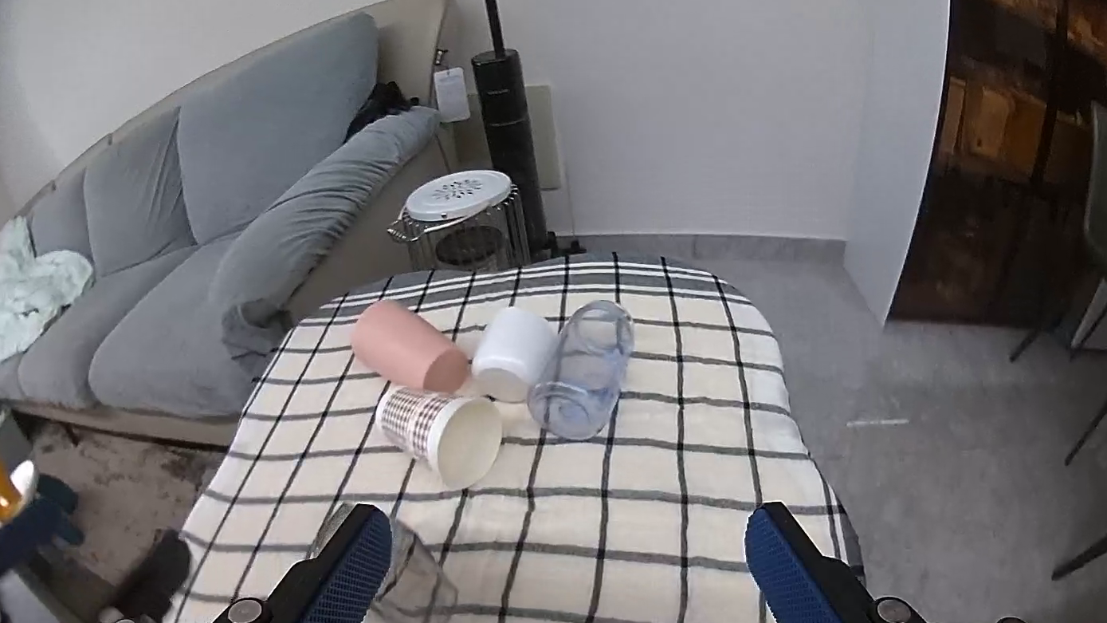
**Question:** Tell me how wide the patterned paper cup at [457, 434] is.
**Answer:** Around 0.057 m.

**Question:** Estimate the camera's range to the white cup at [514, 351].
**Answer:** Around 0.414 m.

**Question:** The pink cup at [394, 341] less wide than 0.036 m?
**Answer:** Nope.

